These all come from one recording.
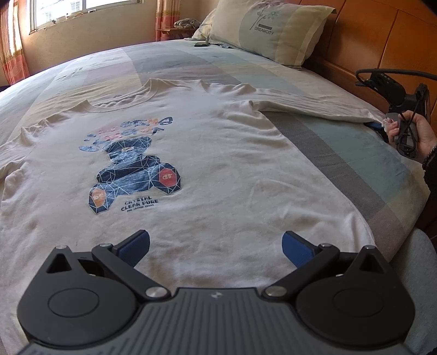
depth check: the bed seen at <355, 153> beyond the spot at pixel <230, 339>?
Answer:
Yes.
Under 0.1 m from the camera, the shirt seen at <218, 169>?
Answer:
No.
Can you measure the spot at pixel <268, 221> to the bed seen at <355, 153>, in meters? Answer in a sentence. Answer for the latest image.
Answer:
They're about 0.238 m apart.
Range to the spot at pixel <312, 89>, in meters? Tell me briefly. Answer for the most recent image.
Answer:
Roughly 0.522 m.
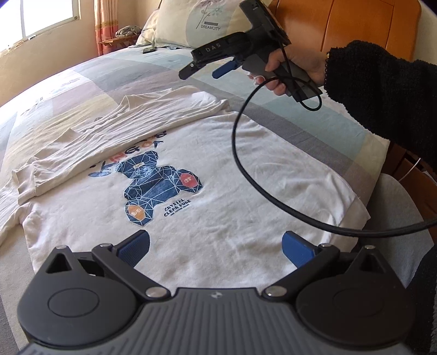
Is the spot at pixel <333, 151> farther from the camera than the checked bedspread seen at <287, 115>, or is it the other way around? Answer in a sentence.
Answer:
The farther one is the checked bedspread seen at <287, 115>.
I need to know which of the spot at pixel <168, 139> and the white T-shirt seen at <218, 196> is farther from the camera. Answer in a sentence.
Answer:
The more distant is the spot at pixel <168, 139>.
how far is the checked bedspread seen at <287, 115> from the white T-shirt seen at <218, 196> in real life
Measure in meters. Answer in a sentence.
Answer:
That's roughly 0.276 m.
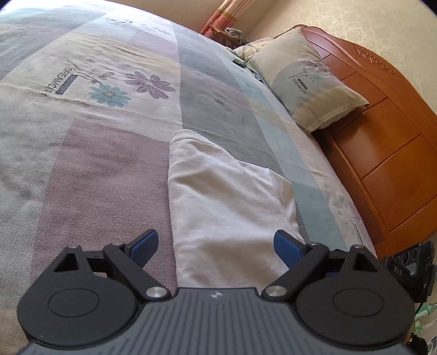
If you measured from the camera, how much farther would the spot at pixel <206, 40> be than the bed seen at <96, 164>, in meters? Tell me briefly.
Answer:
by 0.921 m
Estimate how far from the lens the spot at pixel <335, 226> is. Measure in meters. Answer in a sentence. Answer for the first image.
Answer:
The camera is 0.185 m from the spot at pixel <335, 226>.
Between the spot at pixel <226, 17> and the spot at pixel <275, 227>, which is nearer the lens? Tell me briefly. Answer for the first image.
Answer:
The spot at pixel <275, 227>, I think.
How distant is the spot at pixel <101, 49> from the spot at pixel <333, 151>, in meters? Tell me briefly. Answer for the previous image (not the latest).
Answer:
approx 2.441 m
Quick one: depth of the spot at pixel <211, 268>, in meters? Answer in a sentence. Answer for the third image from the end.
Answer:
Its depth is about 0.151 m.
